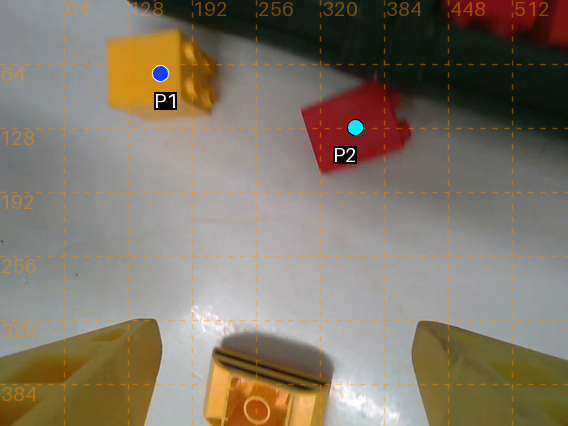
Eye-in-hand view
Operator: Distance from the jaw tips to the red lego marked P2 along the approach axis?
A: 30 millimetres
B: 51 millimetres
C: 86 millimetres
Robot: C
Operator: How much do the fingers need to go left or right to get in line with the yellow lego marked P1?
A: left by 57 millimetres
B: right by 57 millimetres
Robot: A
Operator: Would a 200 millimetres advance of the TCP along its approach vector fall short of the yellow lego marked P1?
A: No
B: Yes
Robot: A
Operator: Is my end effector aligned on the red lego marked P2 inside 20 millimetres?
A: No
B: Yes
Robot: A
